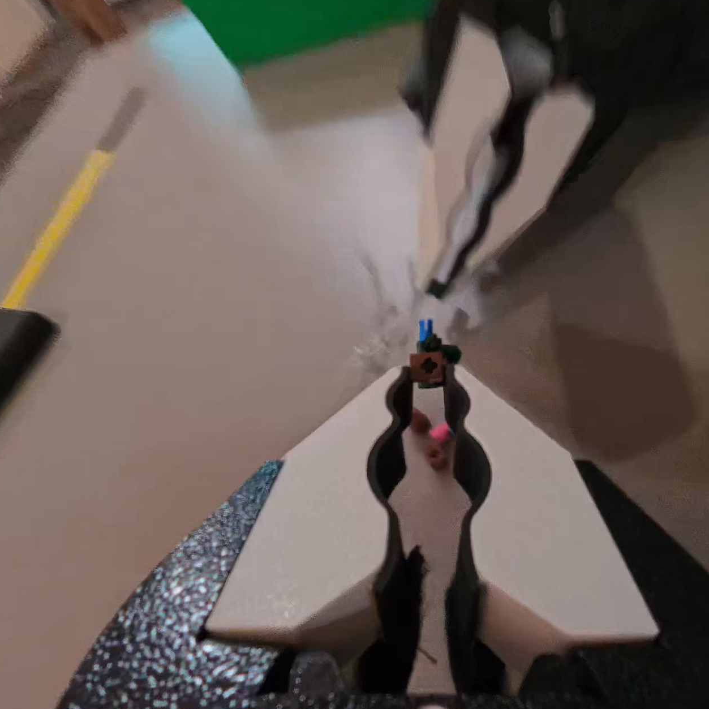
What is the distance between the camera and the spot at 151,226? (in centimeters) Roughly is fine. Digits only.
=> 44
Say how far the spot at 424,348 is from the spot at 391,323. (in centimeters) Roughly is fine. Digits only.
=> 11
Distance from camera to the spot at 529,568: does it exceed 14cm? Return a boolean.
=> False
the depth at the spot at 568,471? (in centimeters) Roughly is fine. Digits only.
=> 8
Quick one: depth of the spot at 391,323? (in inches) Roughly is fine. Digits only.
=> 10
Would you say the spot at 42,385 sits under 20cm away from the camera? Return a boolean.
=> False
